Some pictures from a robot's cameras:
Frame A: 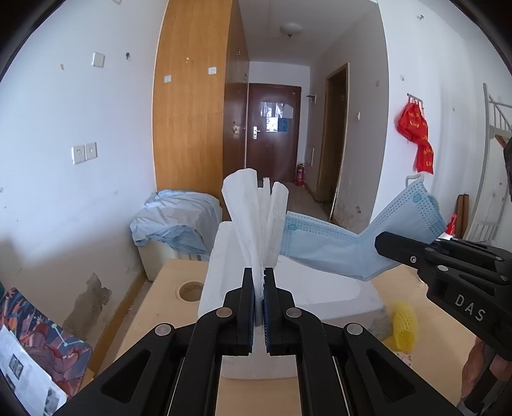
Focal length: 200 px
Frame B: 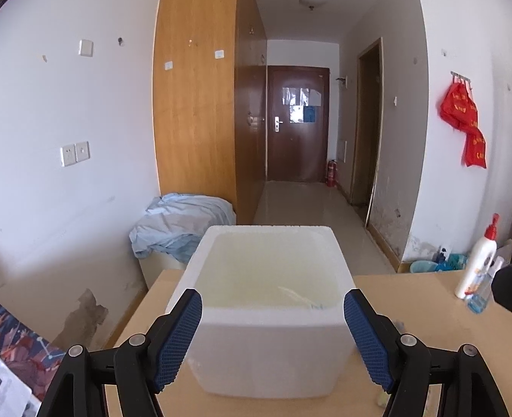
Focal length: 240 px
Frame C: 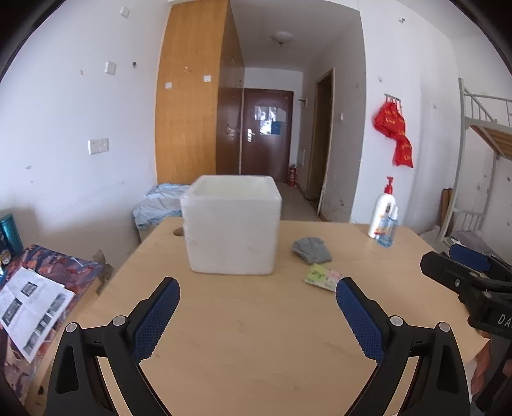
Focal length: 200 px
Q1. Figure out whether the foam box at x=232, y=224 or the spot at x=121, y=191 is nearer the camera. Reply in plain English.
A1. Depth-wise, of the spot at x=121, y=191 and the foam box at x=232, y=224, the nearer is the foam box at x=232, y=224.

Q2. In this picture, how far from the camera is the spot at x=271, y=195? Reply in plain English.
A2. The camera depth at the spot at x=271, y=195 is 0.338 metres.

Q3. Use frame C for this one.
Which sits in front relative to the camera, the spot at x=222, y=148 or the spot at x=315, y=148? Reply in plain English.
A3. Measured from the camera, the closer of the spot at x=222, y=148 and the spot at x=315, y=148 is the spot at x=222, y=148.

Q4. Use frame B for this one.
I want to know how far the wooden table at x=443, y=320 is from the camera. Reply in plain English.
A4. Seen from the camera, the wooden table at x=443, y=320 lies at a depth of 0.293 metres.

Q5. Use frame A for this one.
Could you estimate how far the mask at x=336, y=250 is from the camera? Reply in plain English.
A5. In camera coordinates, the mask at x=336, y=250 has a depth of 0.159 metres.

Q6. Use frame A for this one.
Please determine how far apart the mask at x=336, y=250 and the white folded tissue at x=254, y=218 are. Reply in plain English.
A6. In the real scene, the mask at x=336, y=250 and the white folded tissue at x=254, y=218 are separated by 0.080 metres, point to point.

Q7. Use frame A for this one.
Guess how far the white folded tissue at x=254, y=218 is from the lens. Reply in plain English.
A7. From where the picture was taken, the white folded tissue at x=254, y=218 is about 0.130 metres away.

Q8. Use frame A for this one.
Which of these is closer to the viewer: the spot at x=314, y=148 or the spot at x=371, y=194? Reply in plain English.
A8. Depth-wise, of the spot at x=314, y=148 and the spot at x=371, y=194, the nearer is the spot at x=371, y=194.

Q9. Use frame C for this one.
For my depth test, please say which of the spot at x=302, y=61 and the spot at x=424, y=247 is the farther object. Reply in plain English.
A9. Of the spot at x=302, y=61 and the spot at x=424, y=247, the more distant from the viewpoint is the spot at x=302, y=61.

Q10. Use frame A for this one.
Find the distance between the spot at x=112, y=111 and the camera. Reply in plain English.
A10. The range from the camera to the spot at x=112, y=111 is 0.775 metres.

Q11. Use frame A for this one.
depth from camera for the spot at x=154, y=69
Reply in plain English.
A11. Relative to the camera, the spot at x=154, y=69 sits at a depth of 1.032 metres.

